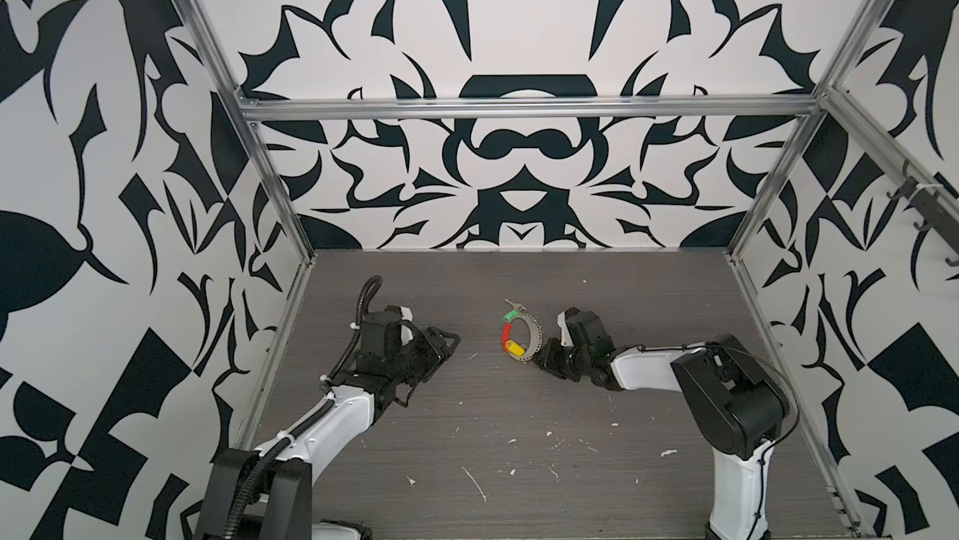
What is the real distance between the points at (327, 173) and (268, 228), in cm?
20.0
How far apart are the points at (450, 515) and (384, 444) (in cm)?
18.9
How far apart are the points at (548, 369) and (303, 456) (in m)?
0.530
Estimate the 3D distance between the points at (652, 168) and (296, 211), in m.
0.904
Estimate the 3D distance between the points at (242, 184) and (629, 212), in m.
0.914
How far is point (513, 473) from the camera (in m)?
0.858
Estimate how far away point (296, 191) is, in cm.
112.3
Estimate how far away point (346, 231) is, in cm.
123.0
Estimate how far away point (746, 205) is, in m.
1.166
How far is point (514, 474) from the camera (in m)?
0.857
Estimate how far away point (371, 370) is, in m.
0.697
